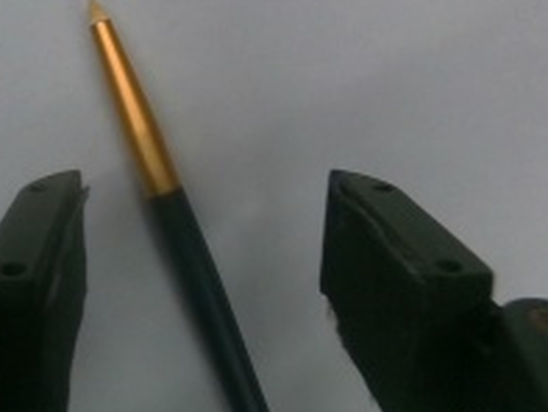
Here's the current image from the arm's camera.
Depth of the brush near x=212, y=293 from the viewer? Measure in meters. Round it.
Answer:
0.12 m
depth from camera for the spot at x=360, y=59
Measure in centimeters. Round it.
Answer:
13 cm
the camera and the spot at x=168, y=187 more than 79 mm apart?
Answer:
Yes
